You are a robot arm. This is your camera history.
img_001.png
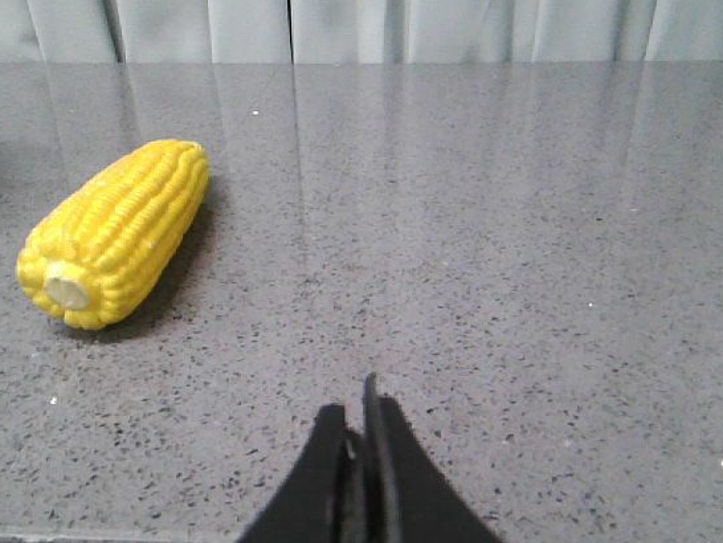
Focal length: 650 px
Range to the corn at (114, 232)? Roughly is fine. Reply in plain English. The camera sees the corn at (114, 232) at a depth of 26 centimetres.
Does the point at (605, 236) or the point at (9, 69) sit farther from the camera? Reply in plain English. Of the point at (605, 236) and the point at (9, 69), the one sitting further away is the point at (9, 69).
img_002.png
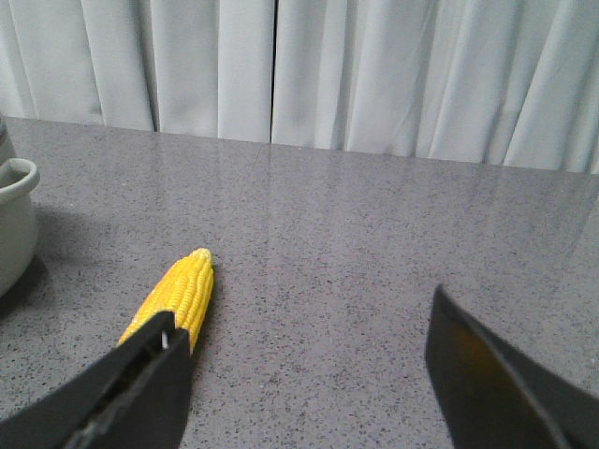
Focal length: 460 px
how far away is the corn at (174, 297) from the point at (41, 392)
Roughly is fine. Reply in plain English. The corn at (174, 297) lies at a distance from the point at (41, 392) of about 11 centimetres.
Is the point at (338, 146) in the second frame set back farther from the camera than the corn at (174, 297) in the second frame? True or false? true
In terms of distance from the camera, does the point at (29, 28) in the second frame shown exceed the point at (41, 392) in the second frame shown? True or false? true
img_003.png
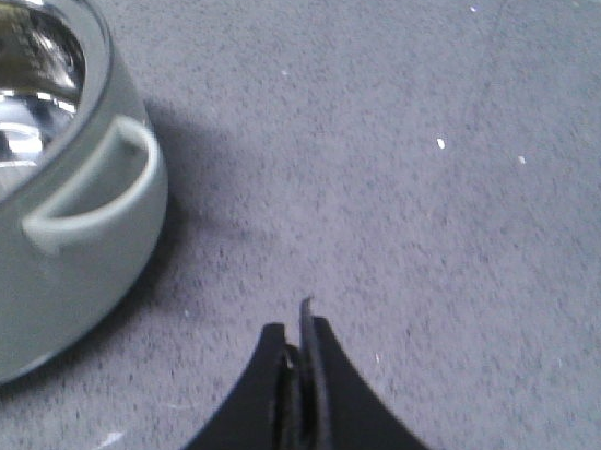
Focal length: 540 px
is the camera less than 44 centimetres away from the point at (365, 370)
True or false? true
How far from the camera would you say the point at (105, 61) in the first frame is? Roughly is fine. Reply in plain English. The point at (105, 61) in the first frame appears at a camera distance of 76 centimetres.
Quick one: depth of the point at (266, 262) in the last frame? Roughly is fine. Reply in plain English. The distance from the camera to the point at (266, 262) in the last frame comes out to 36 centimetres.
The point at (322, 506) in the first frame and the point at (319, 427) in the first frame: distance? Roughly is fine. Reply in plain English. The distance of the point at (322, 506) in the first frame from the point at (319, 427) in the first frame is about 2 centimetres.
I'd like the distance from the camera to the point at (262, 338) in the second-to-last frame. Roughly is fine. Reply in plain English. Looking through the camera, the point at (262, 338) in the second-to-last frame is about 40 centimetres away.
